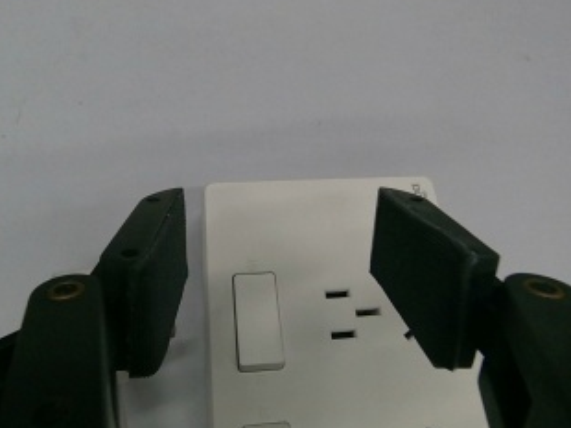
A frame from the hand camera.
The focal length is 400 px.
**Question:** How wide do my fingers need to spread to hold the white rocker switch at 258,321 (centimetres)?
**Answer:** 1.3 centimetres

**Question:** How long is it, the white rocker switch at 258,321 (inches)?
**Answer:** 1.1 inches

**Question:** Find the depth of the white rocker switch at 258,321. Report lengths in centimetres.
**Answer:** 12.4 centimetres

